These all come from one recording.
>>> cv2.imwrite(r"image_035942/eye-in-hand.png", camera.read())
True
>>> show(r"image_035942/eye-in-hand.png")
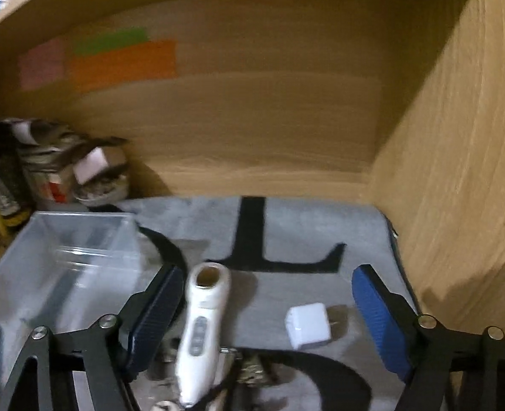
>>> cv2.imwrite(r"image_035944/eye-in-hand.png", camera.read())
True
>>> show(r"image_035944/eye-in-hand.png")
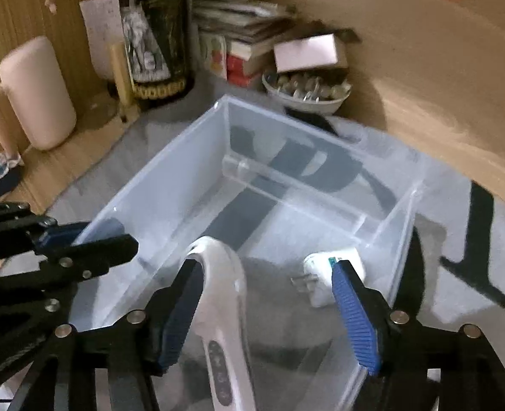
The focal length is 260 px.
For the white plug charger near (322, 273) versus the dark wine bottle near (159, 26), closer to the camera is the white plug charger.
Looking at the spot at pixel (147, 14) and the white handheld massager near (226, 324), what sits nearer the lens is the white handheld massager near (226, 324).
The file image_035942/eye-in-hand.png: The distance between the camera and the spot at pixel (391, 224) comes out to 32.2 cm.
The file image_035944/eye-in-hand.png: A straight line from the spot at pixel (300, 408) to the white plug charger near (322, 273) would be 9.7 cm long.
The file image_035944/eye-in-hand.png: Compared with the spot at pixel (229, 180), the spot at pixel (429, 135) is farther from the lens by 4.4 cm.
